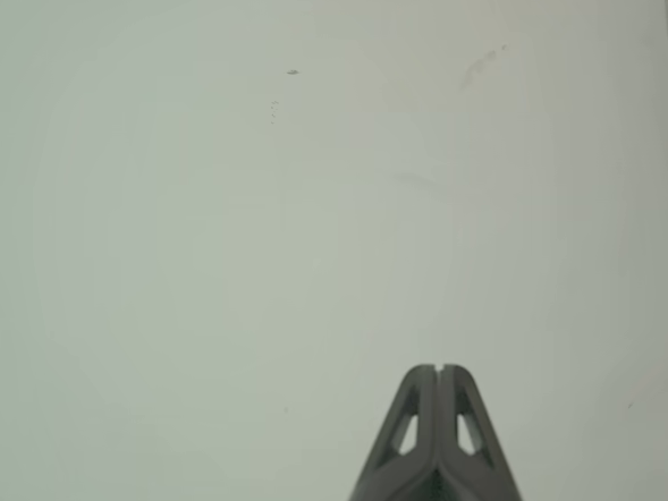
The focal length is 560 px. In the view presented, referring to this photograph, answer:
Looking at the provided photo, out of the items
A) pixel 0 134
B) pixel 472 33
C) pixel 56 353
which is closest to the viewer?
pixel 472 33

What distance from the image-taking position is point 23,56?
0.55 meters

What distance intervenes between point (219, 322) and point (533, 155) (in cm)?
36.3

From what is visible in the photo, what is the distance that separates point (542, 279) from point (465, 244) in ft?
0.30

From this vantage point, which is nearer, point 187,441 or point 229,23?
point 229,23

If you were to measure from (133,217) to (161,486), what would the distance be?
33.8cm

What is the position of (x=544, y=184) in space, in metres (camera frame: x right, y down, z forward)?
(0.204, -0.067, 0.532)

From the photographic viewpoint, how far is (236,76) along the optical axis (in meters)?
0.54

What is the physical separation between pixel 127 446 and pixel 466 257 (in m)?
0.45

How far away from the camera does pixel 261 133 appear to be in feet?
1.81

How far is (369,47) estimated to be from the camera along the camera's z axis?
51.8cm

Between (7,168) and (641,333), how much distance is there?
0.66 metres

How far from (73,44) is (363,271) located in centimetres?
31.4

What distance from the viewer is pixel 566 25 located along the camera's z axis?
49.0 centimetres

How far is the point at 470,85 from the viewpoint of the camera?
0.52 meters

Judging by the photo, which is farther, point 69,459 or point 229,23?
point 69,459

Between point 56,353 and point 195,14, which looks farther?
point 56,353

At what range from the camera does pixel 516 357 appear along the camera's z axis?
1.938ft

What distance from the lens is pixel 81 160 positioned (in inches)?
22.71

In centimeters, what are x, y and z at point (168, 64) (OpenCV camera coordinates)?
(-13.8, -15.7, 54.3)

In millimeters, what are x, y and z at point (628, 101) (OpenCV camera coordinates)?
(272, -142, 501)

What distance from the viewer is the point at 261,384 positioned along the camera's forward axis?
63.5 centimetres

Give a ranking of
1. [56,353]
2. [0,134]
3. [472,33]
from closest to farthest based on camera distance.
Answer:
1. [472,33]
2. [0,134]
3. [56,353]
